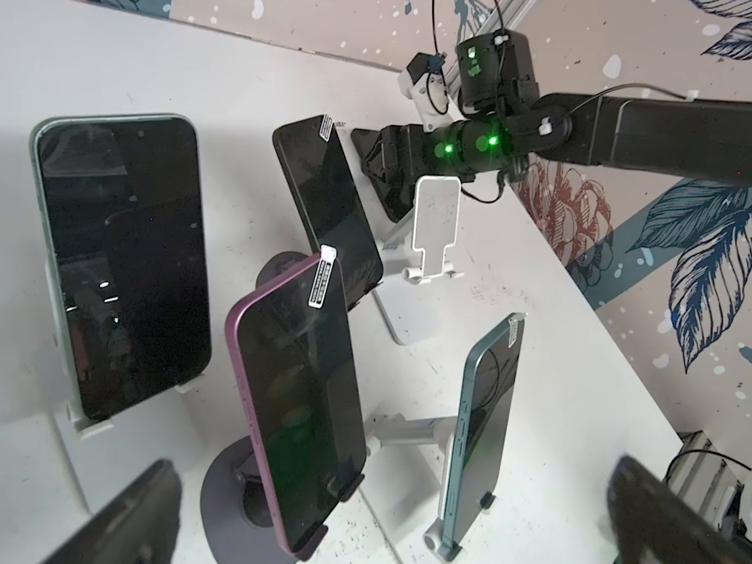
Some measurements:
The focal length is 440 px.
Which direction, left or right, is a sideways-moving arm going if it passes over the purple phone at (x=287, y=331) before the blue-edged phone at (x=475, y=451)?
Right.

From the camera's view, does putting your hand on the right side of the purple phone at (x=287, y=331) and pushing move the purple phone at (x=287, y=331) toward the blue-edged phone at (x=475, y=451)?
No.

